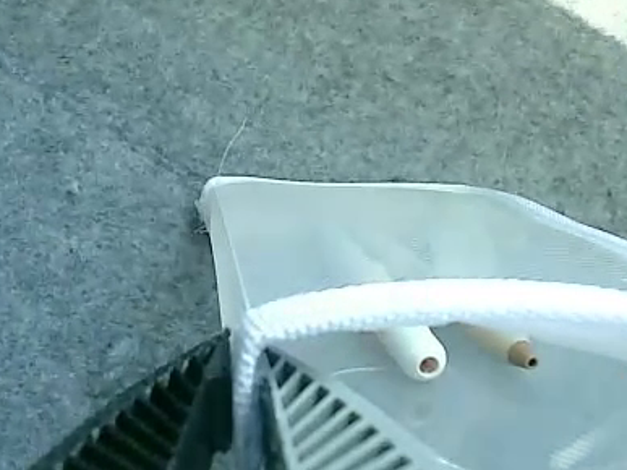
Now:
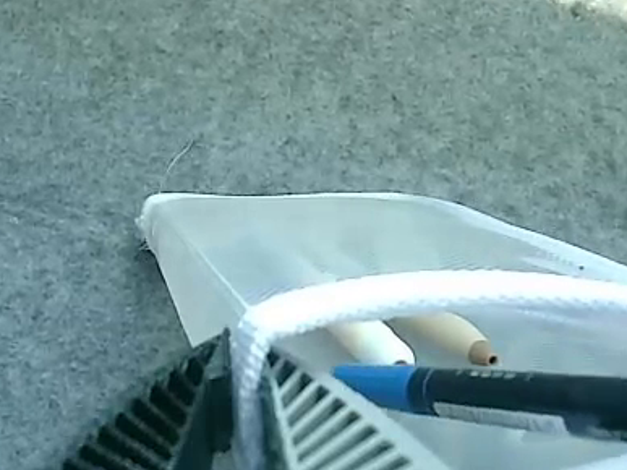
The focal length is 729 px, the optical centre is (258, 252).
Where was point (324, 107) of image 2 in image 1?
[540, 182]
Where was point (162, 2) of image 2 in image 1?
[406, 29]
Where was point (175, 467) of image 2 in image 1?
on the gripper
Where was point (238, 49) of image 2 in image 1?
[469, 97]
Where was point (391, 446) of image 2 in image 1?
on the gripper
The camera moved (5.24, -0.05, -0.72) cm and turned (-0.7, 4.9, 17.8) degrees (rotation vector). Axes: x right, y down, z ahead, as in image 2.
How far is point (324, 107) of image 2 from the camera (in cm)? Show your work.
Same point in image 1: (540, 182)
Lens distortion: small
Without the rotation = (540, 182) rotated by (0.7, -4.9, -17.8) degrees = (437, 104)
Parallax in x = 437 - 324 = 113 px
Pixels from centre = 437 - 258 = 179 px
Depth = (focal length * move right - pixels from centre * move ahead) / parallax = (729 * 5.24 - 179 * (-0.72)) / 113 = (3819.96 - (-128.88)) / 113 = 3948.84 / 113 = 34.9 cm
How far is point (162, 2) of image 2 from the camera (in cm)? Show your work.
Same point in image 1: (406, 29)
Lens distortion: small
Without the rotation = (406, 29) rotated by (0.7, -4.9, -17.8) degrees = (268, -3)
Parallax in x = 268 - 162 = 106 px
Pixels from centre = 268 - 258 = 10 px
Depth = (focal length * move right - pixels from centre * move ahead) / parallax = (729 * 5.24 - 10 * (-0.72)) / 106 = (3819.96 - (-7.2)) / 106 = 3827.16 / 106 = 36.1 cm
